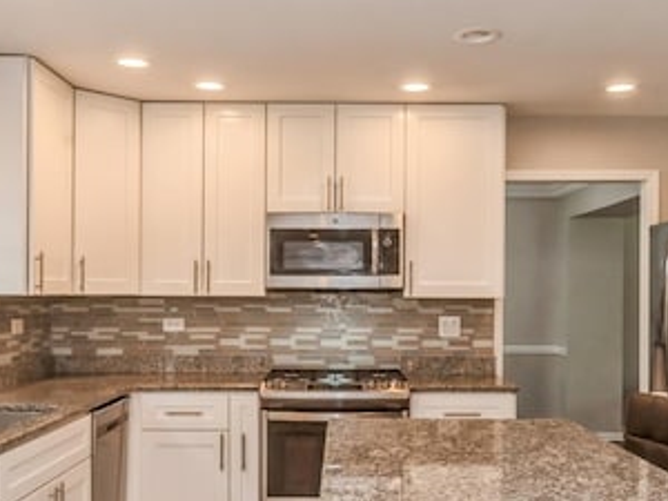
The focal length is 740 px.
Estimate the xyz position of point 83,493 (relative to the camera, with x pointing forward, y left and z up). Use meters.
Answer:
(2.99, 1.04, -1.00)

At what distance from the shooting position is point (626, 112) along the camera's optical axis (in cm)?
424

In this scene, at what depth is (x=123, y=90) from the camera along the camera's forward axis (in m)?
3.83

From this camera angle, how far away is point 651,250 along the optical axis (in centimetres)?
405

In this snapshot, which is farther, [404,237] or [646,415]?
[404,237]

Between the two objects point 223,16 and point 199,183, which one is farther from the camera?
point 199,183

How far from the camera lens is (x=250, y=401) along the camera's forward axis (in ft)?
12.0

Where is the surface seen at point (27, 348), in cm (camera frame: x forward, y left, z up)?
(391, 164, -53)

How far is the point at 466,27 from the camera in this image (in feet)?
9.46

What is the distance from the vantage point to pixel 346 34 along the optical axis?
9.73ft

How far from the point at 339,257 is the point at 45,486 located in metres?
1.87

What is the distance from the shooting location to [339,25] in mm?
2865

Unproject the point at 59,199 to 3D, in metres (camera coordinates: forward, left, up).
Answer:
(3.56, 1.33, 0.24)

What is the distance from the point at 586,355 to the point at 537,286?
2.41ft

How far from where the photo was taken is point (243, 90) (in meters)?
3.81

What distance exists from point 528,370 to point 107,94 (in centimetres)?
449

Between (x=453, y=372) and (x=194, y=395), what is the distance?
4.86 feet

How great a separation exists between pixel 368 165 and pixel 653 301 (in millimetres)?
1661

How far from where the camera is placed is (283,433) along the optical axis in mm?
3599

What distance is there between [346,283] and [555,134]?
1539 millimetres

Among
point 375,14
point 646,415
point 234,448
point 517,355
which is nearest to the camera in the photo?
point 646,415

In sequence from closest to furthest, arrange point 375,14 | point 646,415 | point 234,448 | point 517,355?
point 646,415 → point 375,14 → point 234,448 → point 517,355

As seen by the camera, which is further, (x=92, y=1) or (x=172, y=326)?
(x=172, y=326)
